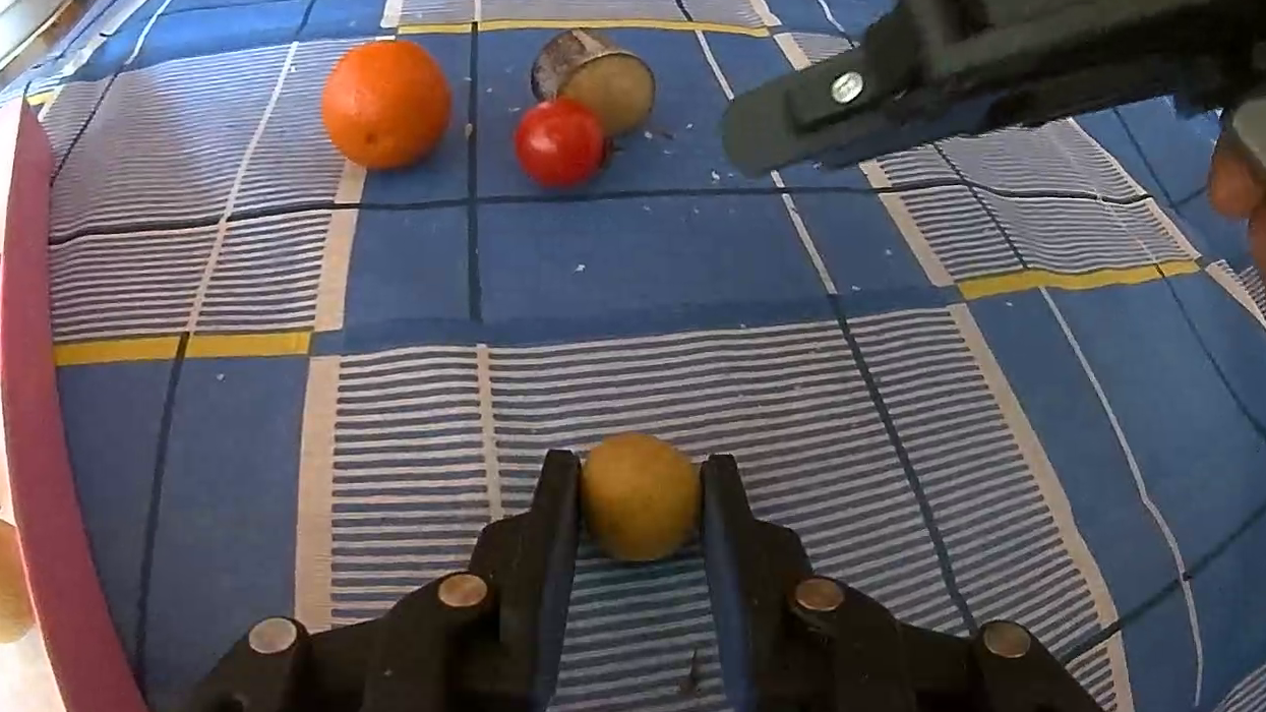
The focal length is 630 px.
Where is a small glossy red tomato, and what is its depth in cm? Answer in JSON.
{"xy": [560, 140], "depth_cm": 16.9}
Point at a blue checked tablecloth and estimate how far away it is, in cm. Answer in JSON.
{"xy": [642, 311], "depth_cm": 15.6}
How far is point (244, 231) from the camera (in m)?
0.156
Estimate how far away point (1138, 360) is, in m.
0.166
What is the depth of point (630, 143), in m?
0.199
